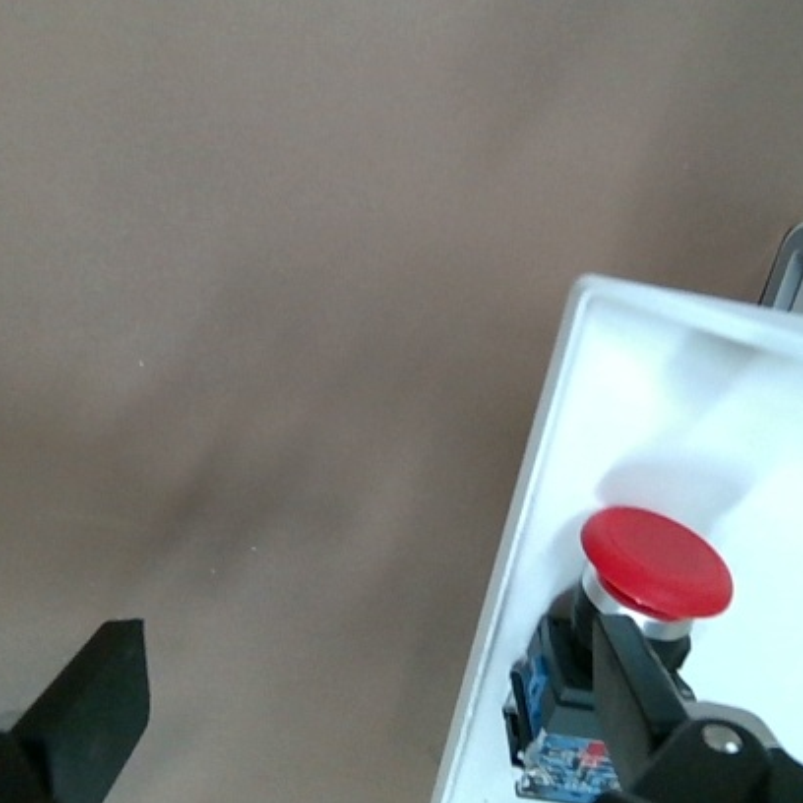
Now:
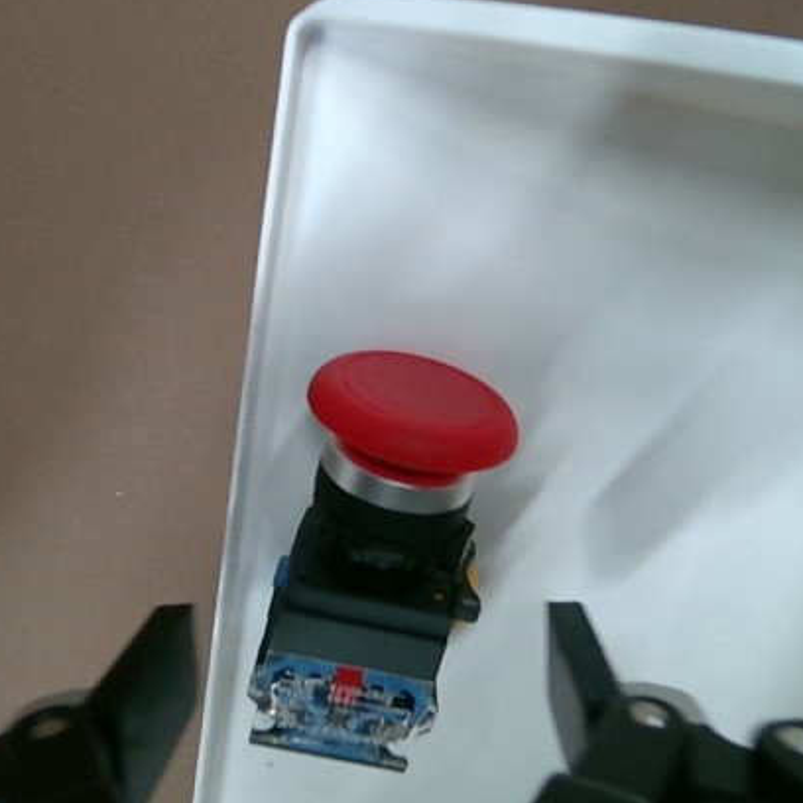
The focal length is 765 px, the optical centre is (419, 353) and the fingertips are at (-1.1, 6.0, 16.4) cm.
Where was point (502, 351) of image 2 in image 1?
[697, 503]
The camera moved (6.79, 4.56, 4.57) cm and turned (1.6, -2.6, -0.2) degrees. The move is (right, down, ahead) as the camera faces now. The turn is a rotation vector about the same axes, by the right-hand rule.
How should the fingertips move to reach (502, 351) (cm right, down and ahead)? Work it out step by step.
Same point in image 1: (697, 503)
Lens distortion: small
Corrected for the turn = (697, 503) rotated by (-1.6, 2.6, 0.2) degrees = (738, 529)
Parallax in x = 738 − 502 = 236 px
Pixels from centre = 738 − 419 = 319 px
Depth = (focal length × move right − pixels from centre × move ahead) / parallax = (765 × 6.79 − 319 × 4.57) / 236 = (5194.35 − 1457.83) / 236 = 3736.52 / 236 = 15.8 cm
Right of the camera = (x − centre x) × depth / focal length = (502 − 419) × 15.8 / 765 = 1.7 cm
Down from the camera = (y − centre y) × depth / focal length = (351 − 353) × 15.8 / 765 = 0.0 cm
From the fingertips = (right, down, depth) − fingertips = (1.7, 0.0, 15.8) − (-1.1, 6.0, 16.4) = (2.8, -6.0, -0.6) cm
Between the fingers? no
